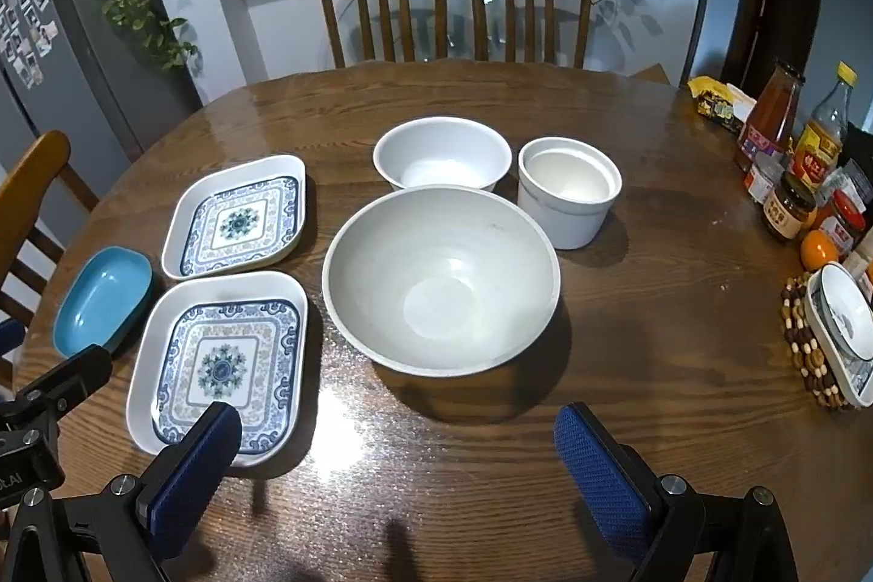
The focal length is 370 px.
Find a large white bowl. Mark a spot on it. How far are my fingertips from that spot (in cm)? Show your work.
Where the fingertips would meet: pixel (402, 398), depth: about 12.9 cm
Large white bowl: pixel (441, 281), depth: about 26.9 cm
Forward = object depth - fingertip depth = 26.9 - 12.9 = 14.0 cm
Right of the fingertips: about 2.9 cm
Down from the fingertips: about -4.6 cm
Total distance = sqrt(forward^2 + right^2 + down^2) = sqrt(14.0^2 + 2.9^2 + (-4.6)^2) = 15.0 cm
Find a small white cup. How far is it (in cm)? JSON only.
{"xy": [569, 185], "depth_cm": 27.7}
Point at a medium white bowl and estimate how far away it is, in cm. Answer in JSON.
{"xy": [441, 149], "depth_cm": 33.8}
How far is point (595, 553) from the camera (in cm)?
16.0
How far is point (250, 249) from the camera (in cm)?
31.6
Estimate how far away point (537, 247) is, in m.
0.224
